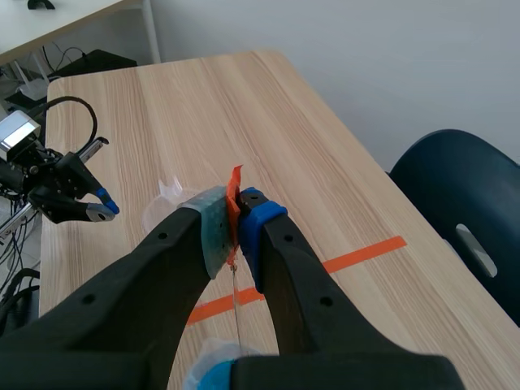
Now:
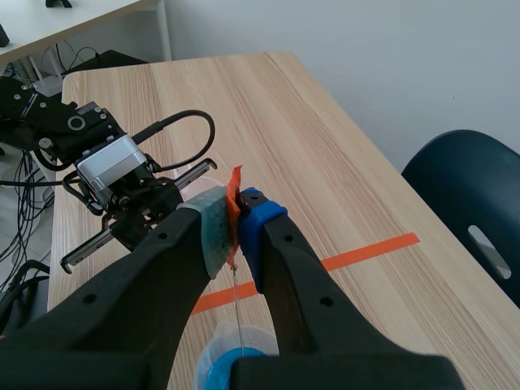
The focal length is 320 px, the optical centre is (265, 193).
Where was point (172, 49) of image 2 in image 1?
[160, 47]
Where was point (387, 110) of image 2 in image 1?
[377, 105]
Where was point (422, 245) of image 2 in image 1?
[409, 249]
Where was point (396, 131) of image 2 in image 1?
[387, 126]
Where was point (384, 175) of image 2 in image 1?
[372, 177]
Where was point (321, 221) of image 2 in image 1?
[309, 227]
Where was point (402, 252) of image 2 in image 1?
[390, 256]
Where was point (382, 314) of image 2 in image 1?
[369, 320]
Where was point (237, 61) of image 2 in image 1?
[224, 61]
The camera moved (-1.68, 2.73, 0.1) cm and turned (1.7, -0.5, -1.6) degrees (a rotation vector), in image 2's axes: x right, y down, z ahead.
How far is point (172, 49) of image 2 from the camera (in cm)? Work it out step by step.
In image 1: (160, 47)
Lens distortion: small
With the camera's turn undone = (160, 47) rotated by (-1.7, 0.5, 1.6) degrees = (168, 56)
Shift in y = 56 - 49 = 7 px, too small to triangulate
Depth by eye: about 136.4 cm
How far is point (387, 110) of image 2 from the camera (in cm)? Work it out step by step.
In image 1: (377, 105)
Lens distortion: small
With the camera's turn undone = (377, 105) rotated by (-1.7, 0.5, 1.6) degrees = (382, 118)
Shift in y = 118 - 110 = 8 px, too small to triangulate
Depth by eye: about 103.4 cm
